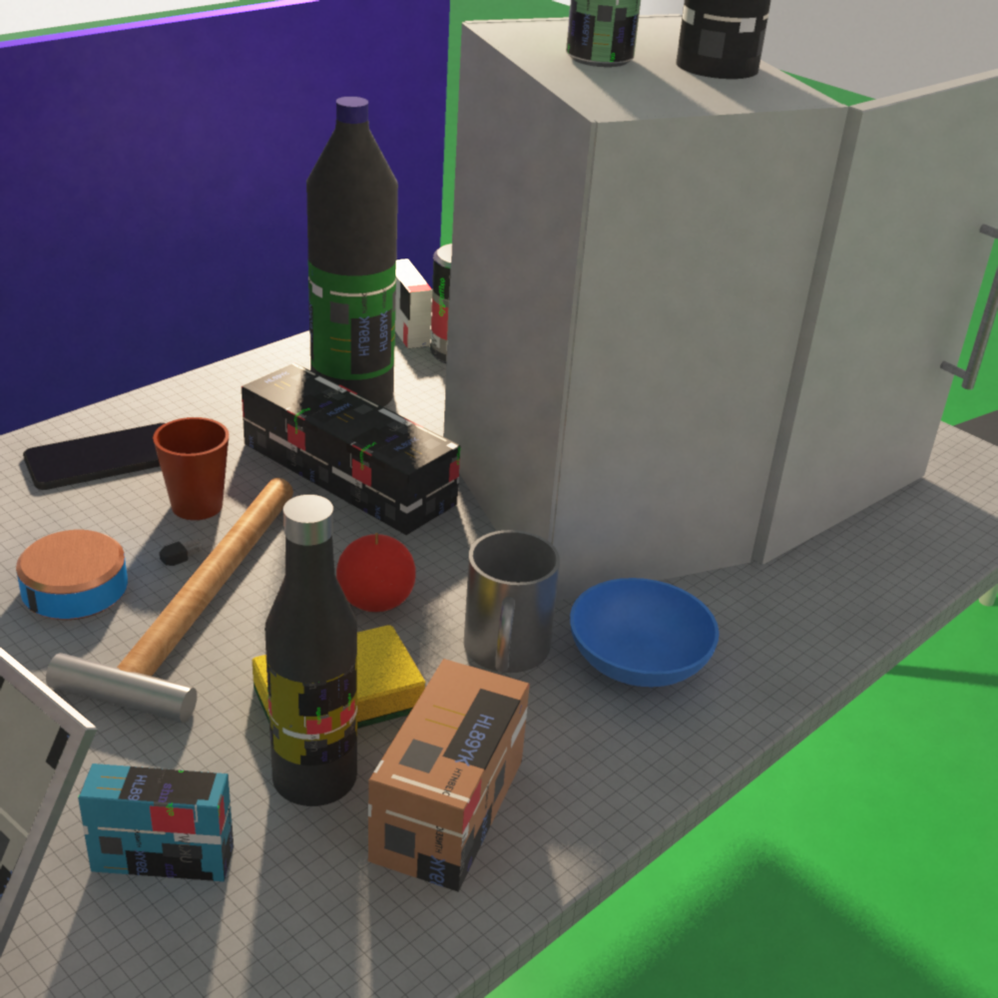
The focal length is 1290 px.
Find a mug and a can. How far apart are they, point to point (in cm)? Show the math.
Mug: at (510, 606), depth ≈ 96.6 cm
Can: at (72, 574), depth ≈ 103.2 cm
Offset in the image plane ≈ 35.2 cm
Depth offset = 103.2 - 96.6 = 6.6 cm
Total distance = √(offset in the image plane² + depth offset²) = √(35.2² + 6.6²) = 35.8 cm
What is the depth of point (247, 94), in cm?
157.4
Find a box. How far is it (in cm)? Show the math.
Pixel: (447, 774)
Edges: (397, 870), (492, 673)
Span in pixels = √((492 - 397)² + (870 - 673)²) = 219 px
True span ≈ 14.7 cm
Distance = focal length · true span / span in pixels = 1290 · 14.7 / 219 = 86.6 cm
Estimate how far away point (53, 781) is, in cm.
70.9
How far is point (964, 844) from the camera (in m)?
2.01
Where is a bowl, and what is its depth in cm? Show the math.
Pixel: (643, 631)
Edges: (572, 632), (719, 632)
Span in pixels = 719 - 572 = 147 px
True span ≈ 11.7 cm
Distance = focal length · true span / span in pixels = 1290 · 11.7 / 147 = 102.7 cm
